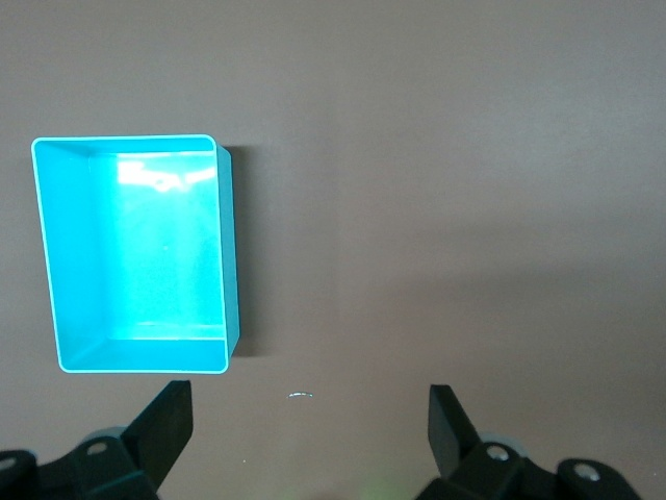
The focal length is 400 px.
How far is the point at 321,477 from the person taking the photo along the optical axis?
692 mm

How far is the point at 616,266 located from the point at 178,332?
0.70 metres

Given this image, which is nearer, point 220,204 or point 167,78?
point 220,204

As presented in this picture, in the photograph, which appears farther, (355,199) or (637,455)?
(637,455)

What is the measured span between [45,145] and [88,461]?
1.878 ft

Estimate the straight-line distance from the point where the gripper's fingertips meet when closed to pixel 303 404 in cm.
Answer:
54.3

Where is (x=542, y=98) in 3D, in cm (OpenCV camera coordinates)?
(30.4, -23.0, 58.9)

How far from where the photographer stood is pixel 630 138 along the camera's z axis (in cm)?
59.5

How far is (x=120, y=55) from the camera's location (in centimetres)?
58.9

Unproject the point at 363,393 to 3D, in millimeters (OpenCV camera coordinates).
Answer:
(45, 229, 666)

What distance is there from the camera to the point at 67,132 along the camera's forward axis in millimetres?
608

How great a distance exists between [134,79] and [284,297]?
0.40 metres

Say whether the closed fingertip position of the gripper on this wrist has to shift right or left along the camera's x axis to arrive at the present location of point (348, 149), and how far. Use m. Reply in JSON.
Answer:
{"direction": "right", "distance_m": 0.028}

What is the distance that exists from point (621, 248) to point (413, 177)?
0.34m

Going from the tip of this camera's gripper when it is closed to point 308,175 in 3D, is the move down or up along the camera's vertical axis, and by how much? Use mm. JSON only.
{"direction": "up", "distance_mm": 182}

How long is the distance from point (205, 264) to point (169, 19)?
0.36 meters

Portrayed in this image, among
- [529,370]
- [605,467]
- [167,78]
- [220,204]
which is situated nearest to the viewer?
[605,467]

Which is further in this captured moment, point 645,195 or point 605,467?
point 645,195

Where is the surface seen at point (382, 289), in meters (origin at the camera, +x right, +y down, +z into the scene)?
(0.073, 0.055, 0.638)

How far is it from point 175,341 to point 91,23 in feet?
1.61

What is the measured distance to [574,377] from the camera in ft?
2.15

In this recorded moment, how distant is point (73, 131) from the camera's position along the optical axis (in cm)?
60.8

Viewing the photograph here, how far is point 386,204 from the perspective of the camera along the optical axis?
2.025 feet

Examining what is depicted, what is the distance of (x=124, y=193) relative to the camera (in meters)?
0.62

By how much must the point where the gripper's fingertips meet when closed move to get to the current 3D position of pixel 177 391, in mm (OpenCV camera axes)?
(-45, -14, -24)

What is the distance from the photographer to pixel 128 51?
588 mm

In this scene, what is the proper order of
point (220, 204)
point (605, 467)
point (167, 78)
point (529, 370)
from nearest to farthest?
point (605, 467), point (220, 204), point (167, 78), point (529, 370)
